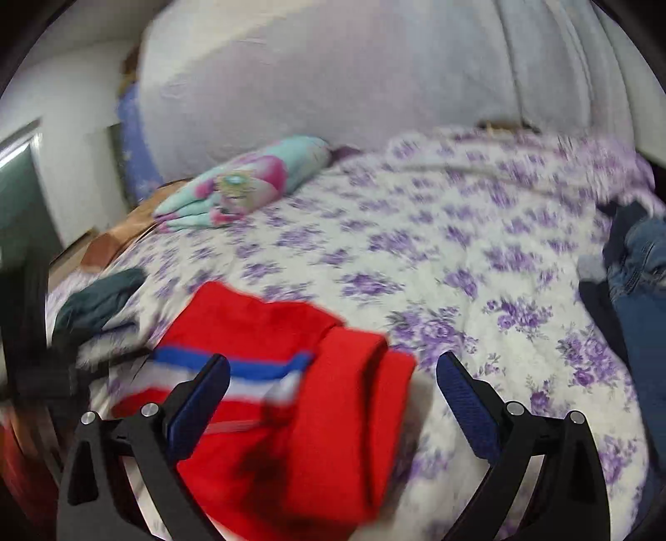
Prompt: Please compute the straight-line distance between point (130, 230) and point (457, 405).
Options: 29.4 cm | 92.5 cm | 52.1 cm
Response: 92.5 cm

Prompt: Length of the straight line joining point (551, 293) and point (164, 117)?
Options: 64.4 cm | 136.5 cm | 93.7 cm
Response: 136.5 cm

Prompt: What's the depth to point (130, 230)?
Options: 115.8 cm | 395.0 cm | 62.7 cm | 213.9 cm
Response: 62.7 cm

